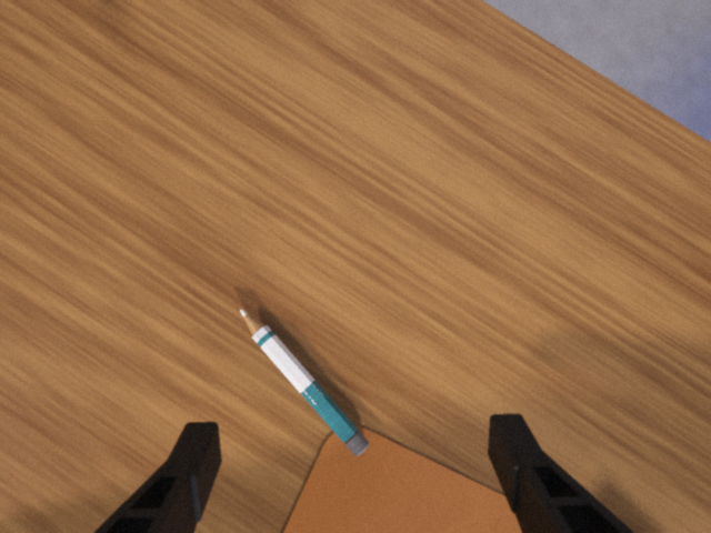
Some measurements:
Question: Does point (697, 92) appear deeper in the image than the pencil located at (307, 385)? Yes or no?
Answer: Yes

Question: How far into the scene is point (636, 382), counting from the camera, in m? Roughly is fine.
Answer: 0.27 m

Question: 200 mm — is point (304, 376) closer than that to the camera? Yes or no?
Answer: No

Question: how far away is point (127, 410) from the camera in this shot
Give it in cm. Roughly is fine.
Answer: 24 cm

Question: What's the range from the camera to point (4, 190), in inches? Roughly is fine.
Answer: 10 in

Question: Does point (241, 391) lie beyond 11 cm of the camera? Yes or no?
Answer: Yes

